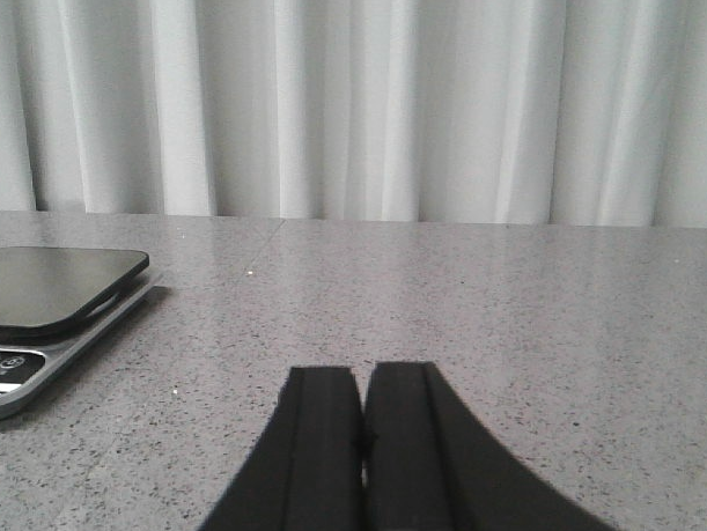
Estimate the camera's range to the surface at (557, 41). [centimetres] I'd say 64.4 cm.
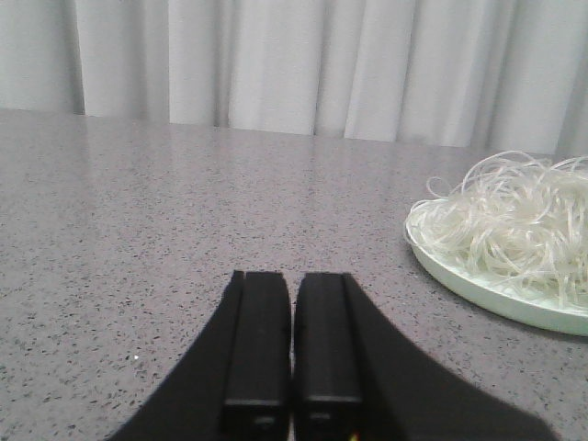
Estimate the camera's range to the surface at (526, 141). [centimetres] I'd say 70.2 cm.
